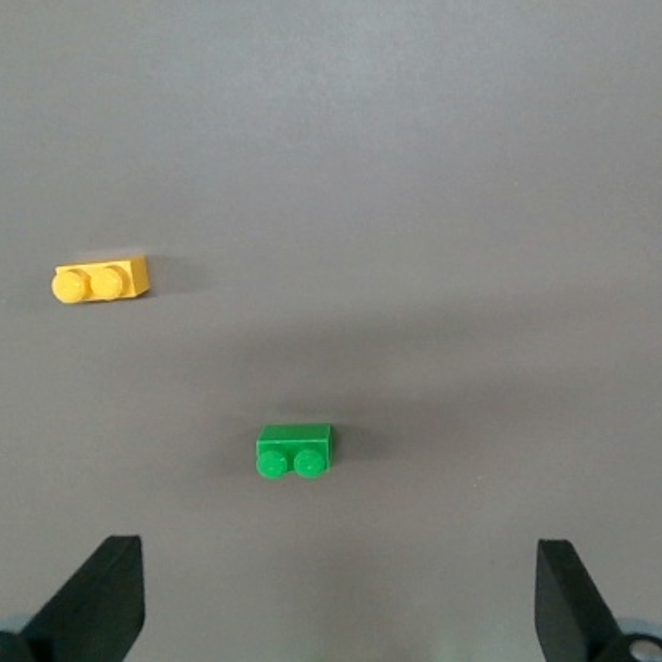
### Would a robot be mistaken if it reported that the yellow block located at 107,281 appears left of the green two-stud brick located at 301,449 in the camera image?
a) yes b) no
b

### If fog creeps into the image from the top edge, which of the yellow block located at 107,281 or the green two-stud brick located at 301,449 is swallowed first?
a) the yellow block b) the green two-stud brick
a

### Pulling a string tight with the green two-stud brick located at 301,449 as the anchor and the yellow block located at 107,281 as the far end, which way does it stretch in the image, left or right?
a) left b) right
a

